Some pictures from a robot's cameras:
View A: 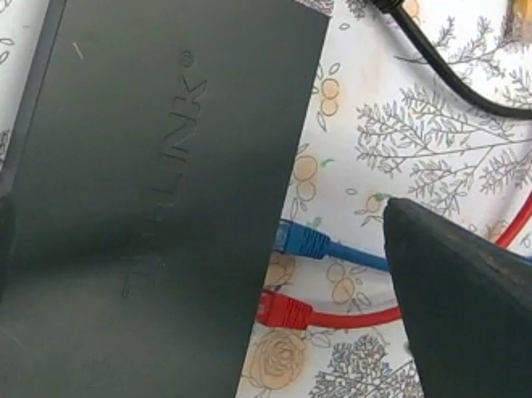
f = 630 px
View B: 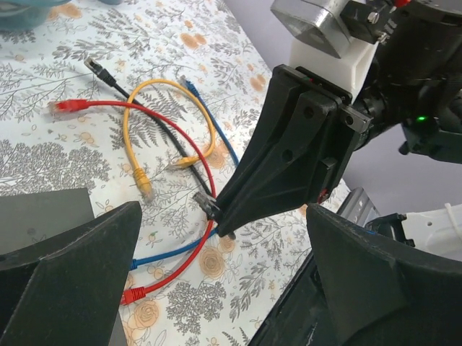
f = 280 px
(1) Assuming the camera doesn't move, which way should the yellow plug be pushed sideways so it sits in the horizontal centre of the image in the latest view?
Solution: Right
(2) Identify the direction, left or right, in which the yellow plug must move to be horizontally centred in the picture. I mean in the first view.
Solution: Left
